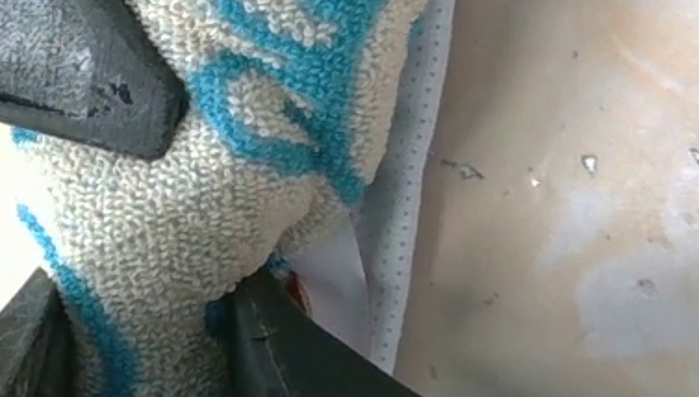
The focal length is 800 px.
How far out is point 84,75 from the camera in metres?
0.100

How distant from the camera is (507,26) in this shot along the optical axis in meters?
0.121

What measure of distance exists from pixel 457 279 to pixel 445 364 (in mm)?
14

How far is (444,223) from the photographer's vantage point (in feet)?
0.437

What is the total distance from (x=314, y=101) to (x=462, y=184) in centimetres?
3.4

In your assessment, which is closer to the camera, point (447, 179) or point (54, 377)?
point (54, 377)

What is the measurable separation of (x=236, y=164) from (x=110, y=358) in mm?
34

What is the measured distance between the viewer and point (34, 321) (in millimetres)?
101

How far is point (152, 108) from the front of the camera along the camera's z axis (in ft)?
0.330

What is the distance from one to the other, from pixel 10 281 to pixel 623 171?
0.213 metres

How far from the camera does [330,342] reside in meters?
0.102

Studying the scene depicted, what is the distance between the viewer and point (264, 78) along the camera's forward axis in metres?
0.103

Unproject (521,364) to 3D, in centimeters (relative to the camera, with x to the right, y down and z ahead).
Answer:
(2.4, 2.4, 12.6)

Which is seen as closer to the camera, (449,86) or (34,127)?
(34,127)

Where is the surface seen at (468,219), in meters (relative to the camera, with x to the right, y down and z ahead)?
(0.017, 0.003, 0.130)

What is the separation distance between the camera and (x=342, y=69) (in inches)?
4.15

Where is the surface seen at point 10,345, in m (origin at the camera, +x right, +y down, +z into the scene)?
(-0.041, 0.018, 0.092)

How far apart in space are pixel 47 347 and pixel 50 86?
0.113 ft

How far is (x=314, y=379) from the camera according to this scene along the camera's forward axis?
0.089 metres

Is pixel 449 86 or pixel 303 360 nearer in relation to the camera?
pixel 303 360
